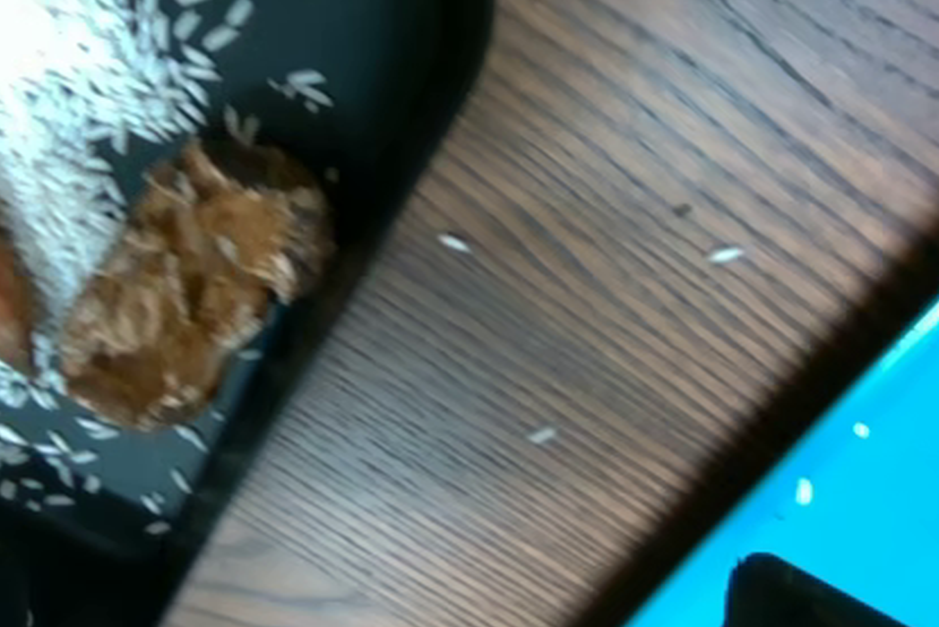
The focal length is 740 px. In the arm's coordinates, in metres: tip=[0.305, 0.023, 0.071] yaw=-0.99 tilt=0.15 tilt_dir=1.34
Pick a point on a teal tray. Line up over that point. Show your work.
Teal tray: at (874, 526)
Where the gripper would land: (409, 354)
Error right in the picture ≈ 0.108 m
Error up in the picture ≈ -0.035 m
Picture right, in the arm's axes = (cos(yaw), sin(yaw)) = (cos(-0.99), sin(-0.99)) = (0.549, -0.836)
Picture up, in the arm's axes = (-sin(yaw), cos(yaw)) = (0.836, 0.549)
Move = error right · picture right + error up · picture up = 0.108 · (0.549, -0.836) + (-0.035) · (0.836, 0.549) = (0.030, -0.110) m
New position = tip + move = (0.305, 0.023) + (0.030, -0.110) = (0.335, -0.087) m
Distance to move = √(0.030² + (-0.110)²) = 0.114 m
Lined up to begin with (within 0.02 m)? 0.114 ≥ 0.02, so no
